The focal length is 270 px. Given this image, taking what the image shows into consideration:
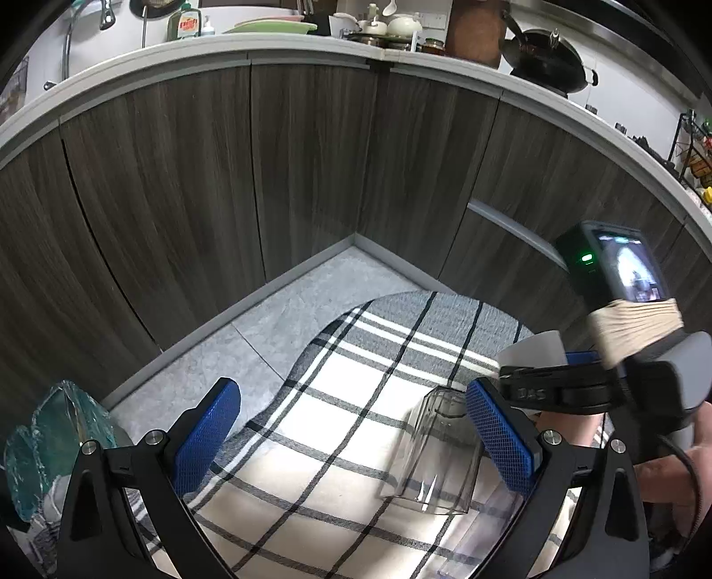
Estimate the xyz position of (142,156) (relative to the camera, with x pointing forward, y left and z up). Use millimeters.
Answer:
(329, 382, 265)

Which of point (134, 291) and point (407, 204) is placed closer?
point (134, 291)

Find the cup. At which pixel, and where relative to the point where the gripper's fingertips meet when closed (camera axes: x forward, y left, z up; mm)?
[532,350], offset (64, -154, -6)

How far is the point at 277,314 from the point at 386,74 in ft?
2.804

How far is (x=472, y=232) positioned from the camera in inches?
29.34

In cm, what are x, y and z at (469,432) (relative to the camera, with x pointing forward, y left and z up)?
(16.8, -8.4, -9.4)

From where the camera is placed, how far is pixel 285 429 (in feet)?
0.689

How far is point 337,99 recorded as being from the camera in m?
0.594

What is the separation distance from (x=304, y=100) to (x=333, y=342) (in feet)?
1.963

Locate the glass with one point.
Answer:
(434, 454)

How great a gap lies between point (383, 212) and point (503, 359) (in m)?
0.817

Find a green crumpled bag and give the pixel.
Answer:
[49,446]

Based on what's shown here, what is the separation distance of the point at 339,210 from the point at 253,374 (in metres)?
0.609

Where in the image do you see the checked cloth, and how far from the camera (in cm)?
(338,401), 23.3 cm

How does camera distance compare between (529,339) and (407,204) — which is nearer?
(529,339)

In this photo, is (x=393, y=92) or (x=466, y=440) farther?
(x=393, y=92)

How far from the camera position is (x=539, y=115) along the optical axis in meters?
0.419

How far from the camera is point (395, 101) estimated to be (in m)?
0.653

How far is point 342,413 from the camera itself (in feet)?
0.744

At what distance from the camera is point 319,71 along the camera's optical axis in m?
0.488

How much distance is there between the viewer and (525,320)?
0.758 m
